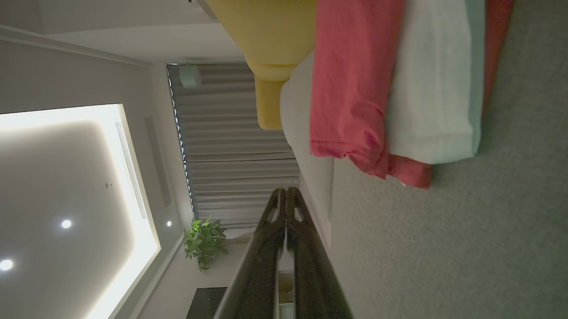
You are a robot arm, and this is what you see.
**Which has the larger depth value, the curtains at (230, 146) or the grey cushion at (444, 243)?**
curtains

**By how much does the camera's distance to the green leafy potted plant at (204, 241) exceed its distance to the red garment at (350, 88) (m)? Just the number.**
3.22

**Check whether the distance from the camera to the point at (494, 245) is below 0.065 meters. (yes/no)**
No.

**Between the green leafy potted plant at (204, 241) and the grey cushion at (444, 243), what's the distance (m)? Just the number.**
3.63

**The point at (177, 113) is less than 5 meters from camera, true? (yes/no)**
Yes.

**distance camera the point at (209, 230)
Give it in m. Just the number.**
3.48

**Distance from the red garment at (350, 88) to the curtains at (230, 146) (m)? Just the number.**
3.75

**I need the depth offset of the point at (449, 130) relative to the point at (461, 17), please. Give it in m. Just the number.**
0.02

